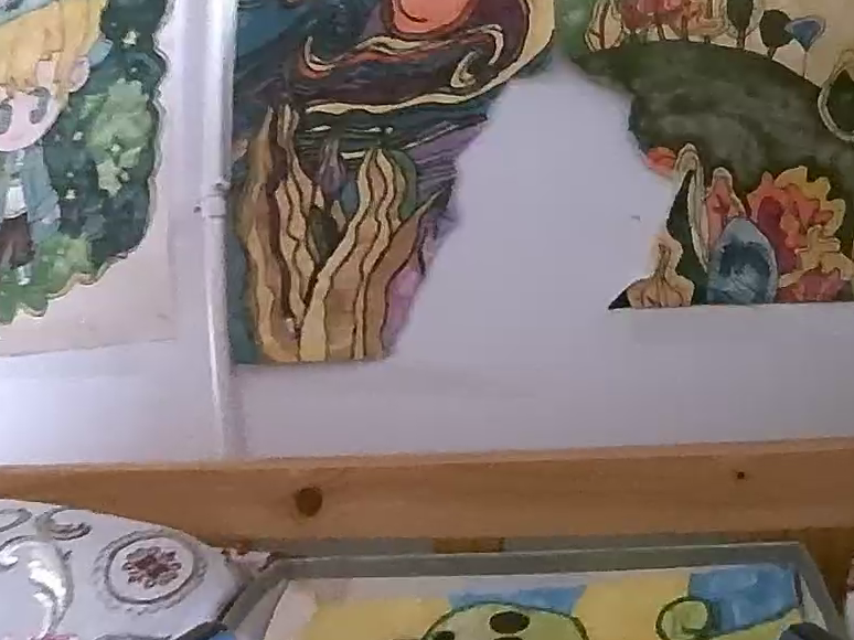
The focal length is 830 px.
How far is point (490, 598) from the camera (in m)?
0.52
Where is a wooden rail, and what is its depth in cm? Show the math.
Position in the image: (499, 488)
Endpoints: (475, 453), (478, 539)
Apparent size = √((478 − 475)² + (539 − 453)²) = 86 px
Physical size ≈ 5.6 cm
Depth = focal length × physical size ÷ apparent size = 830 × 5.6 ÷ 86 = 54.0 cm
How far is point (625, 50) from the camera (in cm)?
52.7
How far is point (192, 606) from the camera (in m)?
0.47
